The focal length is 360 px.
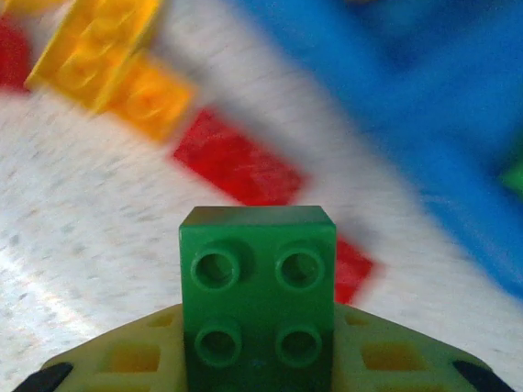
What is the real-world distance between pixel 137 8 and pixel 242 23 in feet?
0.171

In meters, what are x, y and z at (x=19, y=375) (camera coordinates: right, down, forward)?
(-0.127, 0.094, 0.185)

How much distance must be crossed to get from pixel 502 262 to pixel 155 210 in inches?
6.54

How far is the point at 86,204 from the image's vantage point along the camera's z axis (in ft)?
0.596

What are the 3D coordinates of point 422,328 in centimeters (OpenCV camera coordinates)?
(9.4, 7.7, 21.0)

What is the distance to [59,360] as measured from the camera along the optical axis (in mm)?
63

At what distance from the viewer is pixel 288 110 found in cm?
18.9

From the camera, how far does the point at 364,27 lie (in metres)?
0.185

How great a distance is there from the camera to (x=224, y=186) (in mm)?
171

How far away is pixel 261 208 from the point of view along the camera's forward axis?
81mm

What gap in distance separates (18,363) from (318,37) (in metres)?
0.215

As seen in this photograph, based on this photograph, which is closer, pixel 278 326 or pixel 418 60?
pixel 278 326

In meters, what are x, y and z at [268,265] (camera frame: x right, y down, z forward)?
(0.001, 0.013, 0.068)

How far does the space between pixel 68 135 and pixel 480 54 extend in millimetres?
222

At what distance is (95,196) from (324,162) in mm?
121

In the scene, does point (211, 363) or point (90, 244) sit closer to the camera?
point (211, 363)

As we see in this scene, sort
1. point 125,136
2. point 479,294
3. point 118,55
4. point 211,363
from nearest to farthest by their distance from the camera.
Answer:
point 211,363 → point 118,55 → point 125,136 → point 479,294

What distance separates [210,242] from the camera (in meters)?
0.066

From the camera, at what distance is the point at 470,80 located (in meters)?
0.195

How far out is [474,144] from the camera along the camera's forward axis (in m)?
0.200

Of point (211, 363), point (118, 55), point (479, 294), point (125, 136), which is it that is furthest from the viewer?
point (479, 294)

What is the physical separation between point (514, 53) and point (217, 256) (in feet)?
0.703

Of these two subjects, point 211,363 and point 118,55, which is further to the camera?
point 118,55
